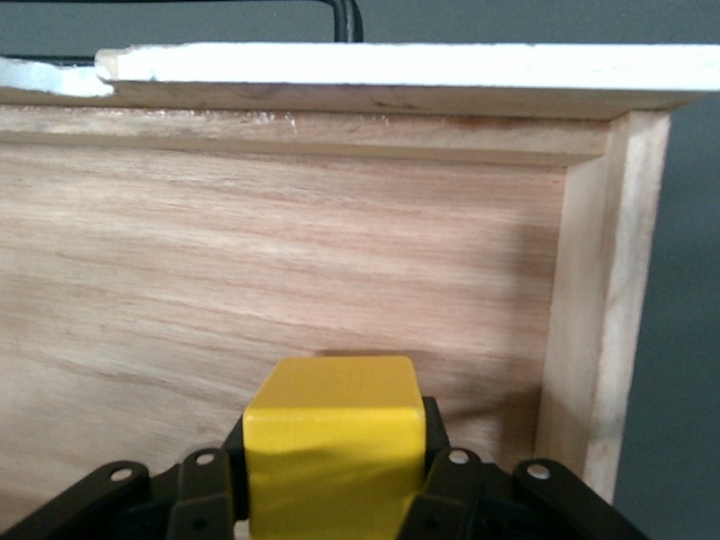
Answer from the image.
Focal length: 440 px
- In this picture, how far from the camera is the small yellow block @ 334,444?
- Maybe 11.3 cm.
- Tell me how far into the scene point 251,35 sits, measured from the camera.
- It's about 25.8 cm away.
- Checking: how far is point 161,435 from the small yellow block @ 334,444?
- About 14.0 cm.
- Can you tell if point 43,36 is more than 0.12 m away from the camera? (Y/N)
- Y
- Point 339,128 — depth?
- The depth is 14.6 cm.
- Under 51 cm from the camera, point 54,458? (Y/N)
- Y
